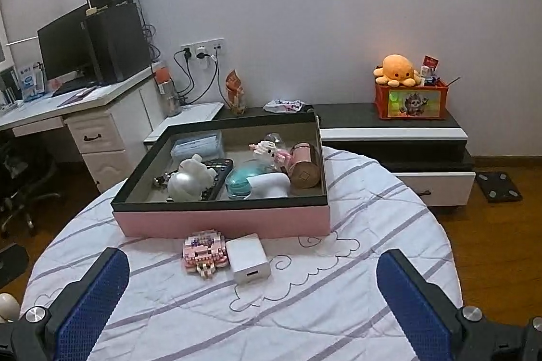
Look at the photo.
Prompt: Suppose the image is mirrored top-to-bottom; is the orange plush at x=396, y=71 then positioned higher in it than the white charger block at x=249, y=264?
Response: no

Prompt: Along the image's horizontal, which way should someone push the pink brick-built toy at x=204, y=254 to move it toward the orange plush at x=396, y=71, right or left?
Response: right

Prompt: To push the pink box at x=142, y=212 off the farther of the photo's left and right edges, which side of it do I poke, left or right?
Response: left

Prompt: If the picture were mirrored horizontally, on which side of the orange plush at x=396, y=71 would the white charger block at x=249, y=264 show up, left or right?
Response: right

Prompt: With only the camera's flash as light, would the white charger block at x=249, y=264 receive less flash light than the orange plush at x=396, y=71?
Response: no

